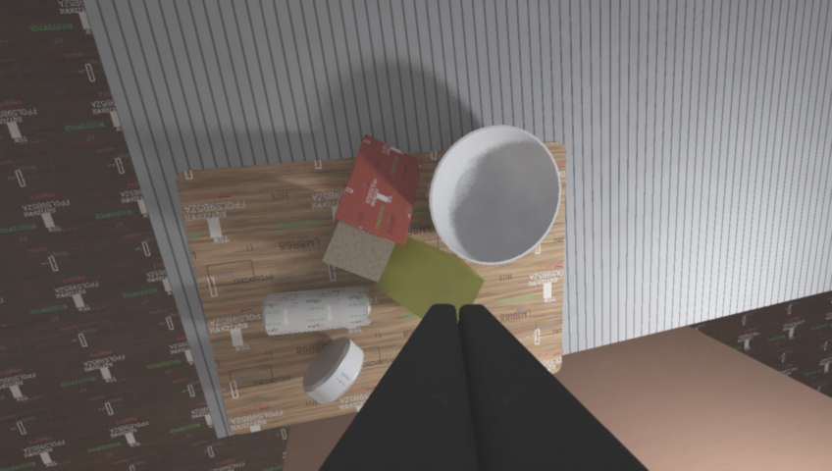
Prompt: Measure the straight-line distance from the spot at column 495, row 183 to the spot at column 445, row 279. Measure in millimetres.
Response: 159 mm

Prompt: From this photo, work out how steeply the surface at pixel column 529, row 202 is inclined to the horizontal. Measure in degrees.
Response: 54°

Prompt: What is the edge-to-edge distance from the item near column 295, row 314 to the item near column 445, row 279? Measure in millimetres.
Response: 12 mm

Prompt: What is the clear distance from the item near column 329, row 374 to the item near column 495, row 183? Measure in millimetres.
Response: 183 mm

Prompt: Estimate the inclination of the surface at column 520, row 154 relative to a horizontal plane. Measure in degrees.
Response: 57°

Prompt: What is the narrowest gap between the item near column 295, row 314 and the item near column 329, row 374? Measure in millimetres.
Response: 17 mm

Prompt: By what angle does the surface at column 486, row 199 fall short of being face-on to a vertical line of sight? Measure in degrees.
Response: 0°

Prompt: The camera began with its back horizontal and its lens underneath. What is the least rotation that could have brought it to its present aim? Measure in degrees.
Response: 17°

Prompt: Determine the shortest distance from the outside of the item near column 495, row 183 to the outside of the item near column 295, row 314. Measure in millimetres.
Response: 121 mm

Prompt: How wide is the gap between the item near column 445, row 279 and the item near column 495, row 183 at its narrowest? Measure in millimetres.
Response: 10 mm

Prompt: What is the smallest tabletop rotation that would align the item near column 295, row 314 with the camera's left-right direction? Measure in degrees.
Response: 1°

